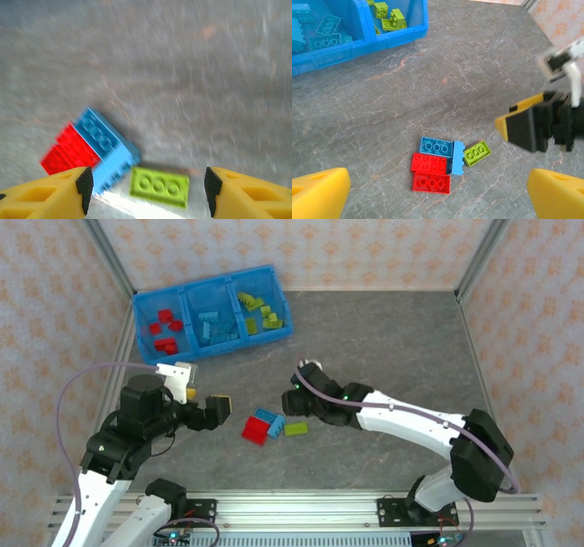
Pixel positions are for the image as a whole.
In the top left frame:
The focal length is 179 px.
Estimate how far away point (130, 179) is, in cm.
21.4
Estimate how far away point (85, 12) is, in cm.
27.6
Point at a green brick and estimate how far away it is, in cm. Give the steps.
Pixel: (159, 186)
Edges: (130, 182), (188, 192)
Apparent size = sqrt((188 - 130)^2 + (192 - 182)^2) = 59 px
Real size: about 6.4 cm
Depth = focal length * real size / apparent size = 179 * 6.4 / 59 = 19.4 cm
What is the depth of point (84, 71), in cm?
25.8
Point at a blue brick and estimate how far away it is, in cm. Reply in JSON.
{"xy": [105, 141], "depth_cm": 20.9}
